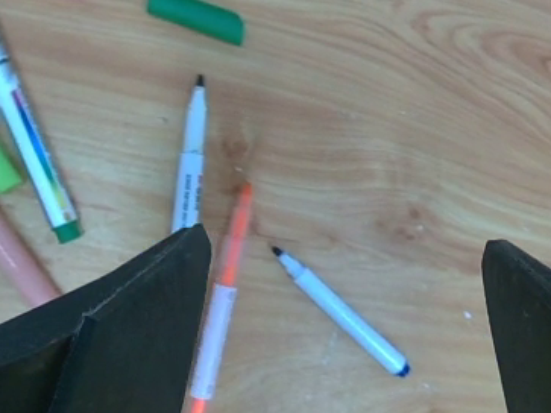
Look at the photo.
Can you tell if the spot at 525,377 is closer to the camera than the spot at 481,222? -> yes
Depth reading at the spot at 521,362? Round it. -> The camera is separated from the spot at 521,362 by 11 cm.
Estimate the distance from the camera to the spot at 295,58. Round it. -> The z-distance from the camera to the spot at 295,58 is 27 cm.
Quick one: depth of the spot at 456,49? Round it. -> The spot at 456,49 appears at a camera distance of 29 cm.
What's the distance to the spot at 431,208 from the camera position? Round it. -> The z-distance from the camera to the spot at 431,208 is 29 cm.
